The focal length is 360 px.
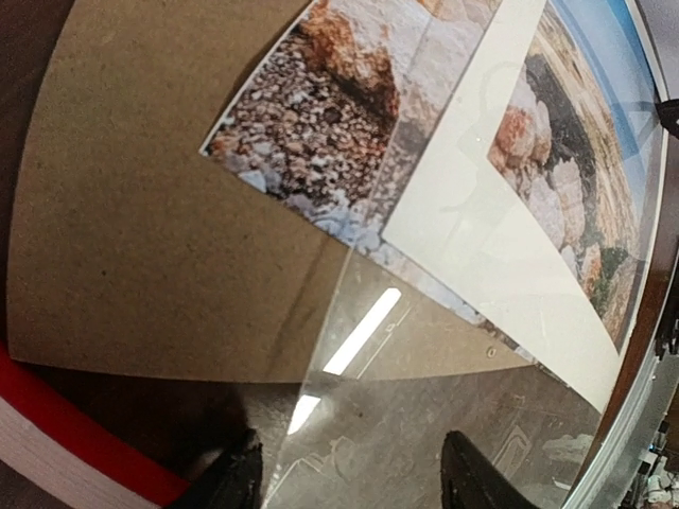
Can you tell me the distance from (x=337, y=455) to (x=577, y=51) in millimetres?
238

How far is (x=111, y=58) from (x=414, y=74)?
3.44 inches

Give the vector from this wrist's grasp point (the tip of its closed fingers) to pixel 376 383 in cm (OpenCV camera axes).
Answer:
(0.8, -1.5, 1.7)

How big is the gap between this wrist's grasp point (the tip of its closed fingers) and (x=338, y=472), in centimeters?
2.4

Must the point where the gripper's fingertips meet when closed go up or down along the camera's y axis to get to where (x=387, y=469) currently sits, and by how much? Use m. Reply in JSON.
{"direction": "down", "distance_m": 0.023}

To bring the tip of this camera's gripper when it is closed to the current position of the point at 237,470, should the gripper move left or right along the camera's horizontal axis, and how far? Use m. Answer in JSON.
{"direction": "left", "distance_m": 0.027}

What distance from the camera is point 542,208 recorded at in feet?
0.472

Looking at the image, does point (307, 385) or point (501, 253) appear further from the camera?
point (501, 253)

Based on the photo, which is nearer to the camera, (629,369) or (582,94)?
(582,94)

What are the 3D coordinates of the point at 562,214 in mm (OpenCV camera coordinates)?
(106, -25, 154)

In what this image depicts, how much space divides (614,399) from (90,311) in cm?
40.6

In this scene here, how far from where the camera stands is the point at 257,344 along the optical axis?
3.60 inches

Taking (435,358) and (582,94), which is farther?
(582,94)

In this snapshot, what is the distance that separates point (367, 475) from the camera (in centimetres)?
11.4

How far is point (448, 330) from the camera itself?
0.405 feet

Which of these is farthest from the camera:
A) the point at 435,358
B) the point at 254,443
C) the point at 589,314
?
the point at 589,314

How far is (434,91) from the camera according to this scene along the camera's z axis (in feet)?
0.348

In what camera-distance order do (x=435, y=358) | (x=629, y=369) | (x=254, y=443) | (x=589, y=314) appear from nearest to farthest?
(x=254, y=443), (x=435, y=358), (x=589, y=314), (x=629, y=369)

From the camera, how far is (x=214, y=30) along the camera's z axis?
0.238ft

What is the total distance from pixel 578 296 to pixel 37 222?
9.29 inches

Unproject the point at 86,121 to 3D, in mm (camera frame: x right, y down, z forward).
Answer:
(-60, -33, 62)

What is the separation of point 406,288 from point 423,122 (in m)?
0.053

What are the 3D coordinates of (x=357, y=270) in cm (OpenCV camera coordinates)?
(0.2, 0.2, 10.2)

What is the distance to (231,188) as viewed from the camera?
0.271ft

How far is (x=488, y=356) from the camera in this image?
13.8 centimetres

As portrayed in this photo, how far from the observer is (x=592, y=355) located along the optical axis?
0.674 feet

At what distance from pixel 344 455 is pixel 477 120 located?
12.6 centimetres
